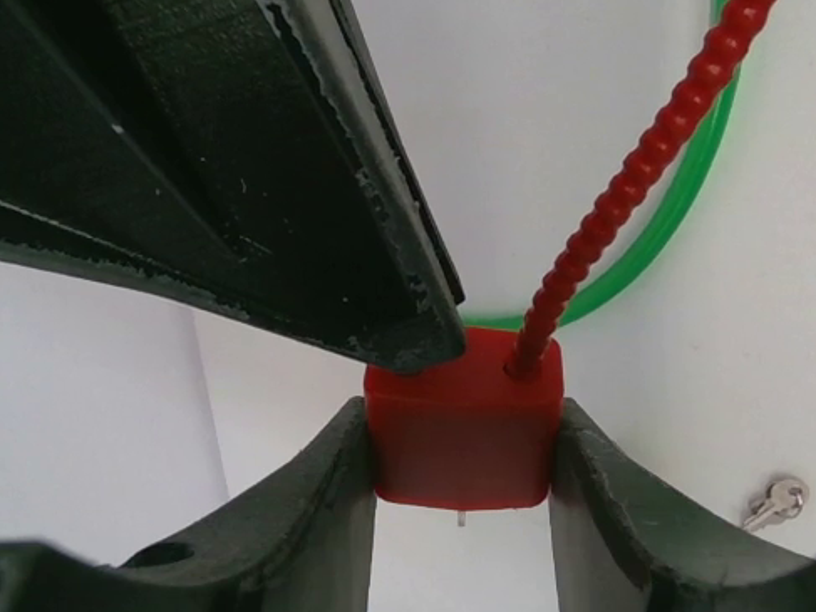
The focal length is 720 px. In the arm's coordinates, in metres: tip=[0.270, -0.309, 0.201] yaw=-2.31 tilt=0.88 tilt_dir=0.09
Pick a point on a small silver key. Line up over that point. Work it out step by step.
Small silver key: at (774, 502)
Where the gripper would land: (787, 249)
Gap right in the picture ≈ 0.010 m
Gap up in the picture ≈ -0.110 m
Picture right, in the arm's axes = (cos(yaw), sin(yaw)) = (cos(-2.31), sin(-2.31)) = (-0.674, -0.739)
Picture up, in the arm's axes = (-sin(yaw), cos(yaw)) = (0.739, -0.674)
Move = gap right · picture right + gap up · picture up = 0.010 · (-0.674, -0.739) + (-0.110) · (0.739, -0.674) = (-0.088, 0.067) m
Target = tip + move = (0.270, -0.309) + (-0.088, 0.067) = (0.182, -0.242) m
Distance to move = √((-0.088)² + 0.067²) = 0.111 m
Lined up before moving (within 0.02 m)? 0.111 ≥ 0.02, so no
